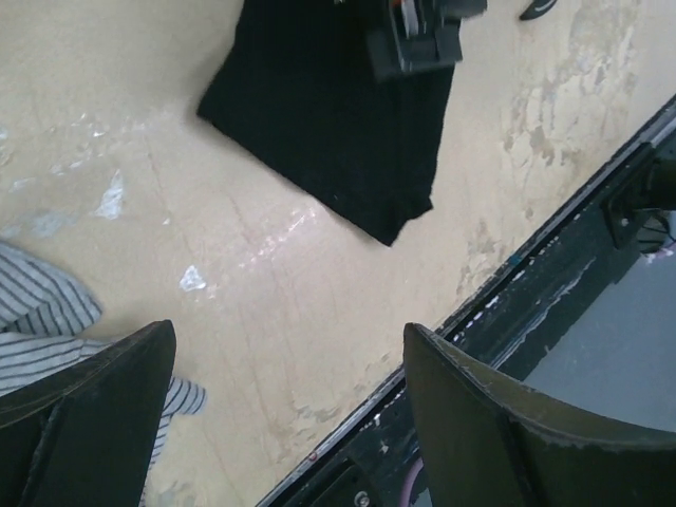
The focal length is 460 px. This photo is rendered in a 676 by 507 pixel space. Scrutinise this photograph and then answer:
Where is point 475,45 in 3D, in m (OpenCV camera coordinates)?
(0.121, -0.184, 0.411)

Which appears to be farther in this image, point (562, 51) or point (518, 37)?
point (562, 51)

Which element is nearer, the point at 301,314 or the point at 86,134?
the point at 86,134

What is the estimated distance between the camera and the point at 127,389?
0.345 ft

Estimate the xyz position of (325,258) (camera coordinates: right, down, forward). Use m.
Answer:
(-0.010, 0.004, 0.354)

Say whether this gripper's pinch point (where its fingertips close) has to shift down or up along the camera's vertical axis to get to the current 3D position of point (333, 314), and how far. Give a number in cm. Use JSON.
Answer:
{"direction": "down", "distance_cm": 2.3}

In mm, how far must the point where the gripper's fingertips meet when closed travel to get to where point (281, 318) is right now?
195

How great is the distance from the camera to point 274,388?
34.5cm

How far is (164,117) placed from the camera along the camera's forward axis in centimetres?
27.4

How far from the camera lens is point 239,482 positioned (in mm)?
338

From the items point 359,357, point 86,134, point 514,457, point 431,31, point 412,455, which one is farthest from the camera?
point 412,455

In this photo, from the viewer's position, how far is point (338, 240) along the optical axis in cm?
35.8

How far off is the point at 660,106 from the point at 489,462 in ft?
2.272

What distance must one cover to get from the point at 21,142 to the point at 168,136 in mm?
79

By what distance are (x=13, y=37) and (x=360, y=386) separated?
339 millimetres

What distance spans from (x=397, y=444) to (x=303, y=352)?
0.142m

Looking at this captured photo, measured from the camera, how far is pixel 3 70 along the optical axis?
22.6cm

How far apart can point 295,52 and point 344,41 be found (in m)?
0.042

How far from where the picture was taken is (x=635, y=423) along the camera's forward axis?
67.3 cm

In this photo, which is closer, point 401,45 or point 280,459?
point 401,45

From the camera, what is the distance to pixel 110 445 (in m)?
0.097

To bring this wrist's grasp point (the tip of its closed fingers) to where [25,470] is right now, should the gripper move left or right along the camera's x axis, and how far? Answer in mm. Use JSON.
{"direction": "left", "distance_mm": 32}

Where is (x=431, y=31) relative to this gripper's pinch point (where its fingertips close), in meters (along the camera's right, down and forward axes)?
(0.061, -0.130, 0.071)

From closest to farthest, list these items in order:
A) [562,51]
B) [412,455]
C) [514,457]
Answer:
[514,457] → [412,455] → [562,51]

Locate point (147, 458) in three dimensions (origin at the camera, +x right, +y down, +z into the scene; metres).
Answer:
(-0.052, 0.055, 0.119)

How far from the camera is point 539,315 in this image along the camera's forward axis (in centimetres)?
51.0

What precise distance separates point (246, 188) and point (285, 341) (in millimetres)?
119
